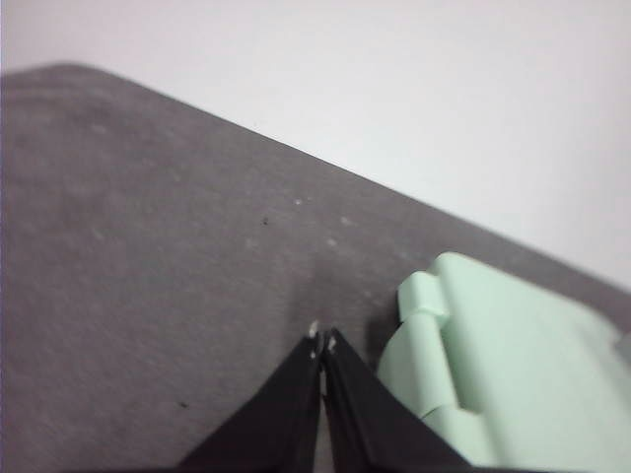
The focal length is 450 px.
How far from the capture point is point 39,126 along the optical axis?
44.4 cm

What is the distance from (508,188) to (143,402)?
65.2cm

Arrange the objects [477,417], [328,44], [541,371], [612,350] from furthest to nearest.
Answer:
[328,44] > [612,350] > [541,371] > [477,417]

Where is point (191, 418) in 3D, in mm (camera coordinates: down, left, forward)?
(100, 72, 249)

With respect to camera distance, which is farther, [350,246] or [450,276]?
[350,246]

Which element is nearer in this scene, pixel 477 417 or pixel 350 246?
pixel 477 417

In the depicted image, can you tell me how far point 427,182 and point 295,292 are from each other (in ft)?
1.387

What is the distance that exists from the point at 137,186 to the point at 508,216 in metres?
0.587

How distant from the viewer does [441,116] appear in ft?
2.243

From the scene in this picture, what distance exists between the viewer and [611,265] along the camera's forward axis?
0.787 metres

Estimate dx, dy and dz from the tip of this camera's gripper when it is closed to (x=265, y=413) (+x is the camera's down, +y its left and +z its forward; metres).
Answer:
(0.002, 0.011, -0.043)

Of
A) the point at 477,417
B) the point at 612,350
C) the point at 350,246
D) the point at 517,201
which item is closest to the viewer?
the point at 477,417

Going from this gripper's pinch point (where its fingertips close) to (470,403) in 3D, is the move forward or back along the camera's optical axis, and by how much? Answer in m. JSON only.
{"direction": "forward", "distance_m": 0.107}

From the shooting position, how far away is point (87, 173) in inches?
16.05

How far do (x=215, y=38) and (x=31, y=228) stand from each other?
43.1 cm

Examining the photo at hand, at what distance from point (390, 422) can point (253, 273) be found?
1.035 feet

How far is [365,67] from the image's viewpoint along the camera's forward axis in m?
0.655

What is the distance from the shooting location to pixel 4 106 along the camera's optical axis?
1.475ft

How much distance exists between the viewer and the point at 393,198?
69.7 centimetres

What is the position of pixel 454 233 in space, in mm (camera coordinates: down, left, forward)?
(-6, -198, 676)

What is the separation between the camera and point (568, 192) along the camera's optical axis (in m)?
0.731

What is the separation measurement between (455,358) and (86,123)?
0.451 m

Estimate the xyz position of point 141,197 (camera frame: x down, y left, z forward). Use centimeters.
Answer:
(-3.6, 16.6, 41.2)

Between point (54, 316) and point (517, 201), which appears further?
point (517, 201)

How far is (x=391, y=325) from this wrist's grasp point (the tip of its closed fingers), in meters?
0.289

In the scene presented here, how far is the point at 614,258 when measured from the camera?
2.563ft

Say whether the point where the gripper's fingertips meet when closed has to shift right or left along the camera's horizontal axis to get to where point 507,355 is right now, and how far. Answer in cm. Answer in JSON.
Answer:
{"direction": "right", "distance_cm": 10.6}
